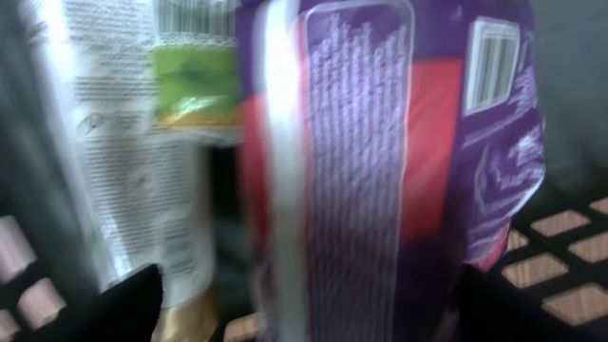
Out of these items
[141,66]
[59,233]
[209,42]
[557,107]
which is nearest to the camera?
[209,42]

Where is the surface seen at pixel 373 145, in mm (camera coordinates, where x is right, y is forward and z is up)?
(15, 65, 5)

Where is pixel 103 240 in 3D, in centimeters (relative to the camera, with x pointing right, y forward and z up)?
(-8.3, 12.5, -2.8)

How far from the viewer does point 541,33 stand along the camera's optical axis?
0.563 ft

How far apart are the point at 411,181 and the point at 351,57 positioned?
0.029 meters

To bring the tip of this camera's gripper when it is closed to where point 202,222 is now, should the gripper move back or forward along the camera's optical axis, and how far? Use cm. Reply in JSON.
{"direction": "forward", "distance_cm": 4.3}

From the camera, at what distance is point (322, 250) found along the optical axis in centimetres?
7.3

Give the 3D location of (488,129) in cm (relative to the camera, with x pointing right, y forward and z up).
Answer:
(4.4, 7.3, 1.0)

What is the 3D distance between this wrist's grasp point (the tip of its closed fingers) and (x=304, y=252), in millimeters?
26

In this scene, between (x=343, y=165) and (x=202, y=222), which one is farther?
(x=202, y=222)

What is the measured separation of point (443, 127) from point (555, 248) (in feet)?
0.465

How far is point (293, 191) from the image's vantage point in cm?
7.1

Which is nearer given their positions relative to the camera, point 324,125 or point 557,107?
point 324,125

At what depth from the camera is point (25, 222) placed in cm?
14.9

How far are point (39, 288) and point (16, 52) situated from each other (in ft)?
0.372

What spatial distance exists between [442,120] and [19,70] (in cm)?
18.9

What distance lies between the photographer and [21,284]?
0.461 ft

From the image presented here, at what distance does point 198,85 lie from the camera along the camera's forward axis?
3.66 inches

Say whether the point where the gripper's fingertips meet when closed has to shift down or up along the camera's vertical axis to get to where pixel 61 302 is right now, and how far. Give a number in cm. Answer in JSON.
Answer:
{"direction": "down", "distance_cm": 3.3}

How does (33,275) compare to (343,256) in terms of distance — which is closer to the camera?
(343,256)

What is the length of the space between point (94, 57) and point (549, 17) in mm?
229

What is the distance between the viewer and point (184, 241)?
0.133 m

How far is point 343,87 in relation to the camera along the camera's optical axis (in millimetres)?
65

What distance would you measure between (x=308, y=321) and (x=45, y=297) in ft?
0.487

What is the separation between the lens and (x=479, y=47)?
6.6cm

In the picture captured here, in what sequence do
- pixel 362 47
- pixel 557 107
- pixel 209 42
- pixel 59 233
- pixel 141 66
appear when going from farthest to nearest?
pixel 557 107, pixel 59 233, pixel 141 66, pixel 209 42, pixel 362 47

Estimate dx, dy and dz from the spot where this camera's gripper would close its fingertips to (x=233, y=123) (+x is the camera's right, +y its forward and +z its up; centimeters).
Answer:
(-2.2, 0.1, 4.9)
